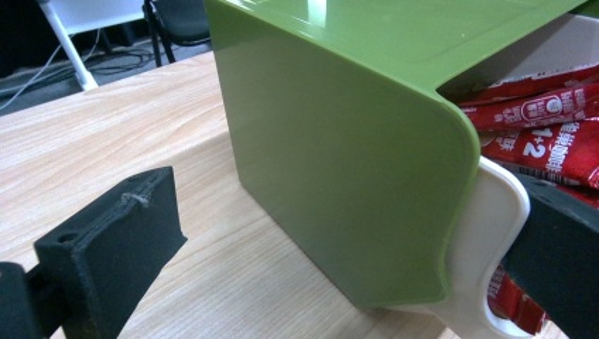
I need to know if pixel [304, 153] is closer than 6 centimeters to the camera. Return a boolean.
False

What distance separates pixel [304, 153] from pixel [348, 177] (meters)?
0.027 meters.

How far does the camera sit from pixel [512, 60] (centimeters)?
16.9 centimeters.

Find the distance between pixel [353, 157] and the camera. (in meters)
0.109 meters.

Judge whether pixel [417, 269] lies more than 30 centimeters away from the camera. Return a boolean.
False

